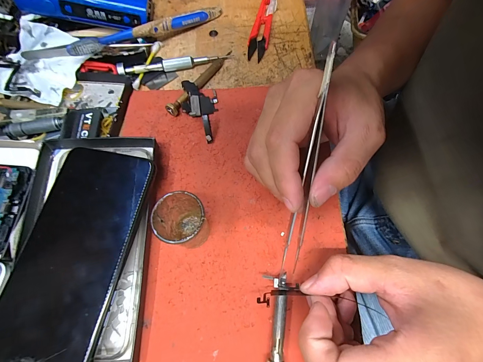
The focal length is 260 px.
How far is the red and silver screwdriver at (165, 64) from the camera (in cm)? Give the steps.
Opposite edges: (82, 64), (230, 58)
Physical size parallel to the image plane ≈ 16.5 cm
Size in pixels = sqrt((230 - 82)^2 + (64 - 58)^2) = 148 px
Distance = focal length * physical size / size in pixels = 260 * 16.5 / 148 = 29.0 cm
